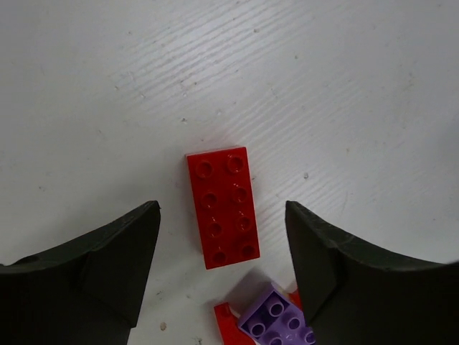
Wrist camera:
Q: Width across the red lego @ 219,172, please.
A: 3.0 centimetres
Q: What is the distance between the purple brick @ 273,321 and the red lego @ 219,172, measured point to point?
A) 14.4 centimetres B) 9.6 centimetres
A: B
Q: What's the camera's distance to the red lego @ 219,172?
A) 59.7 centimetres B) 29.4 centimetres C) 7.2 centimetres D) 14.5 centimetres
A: D
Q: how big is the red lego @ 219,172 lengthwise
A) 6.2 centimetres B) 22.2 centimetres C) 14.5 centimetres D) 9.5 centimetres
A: A
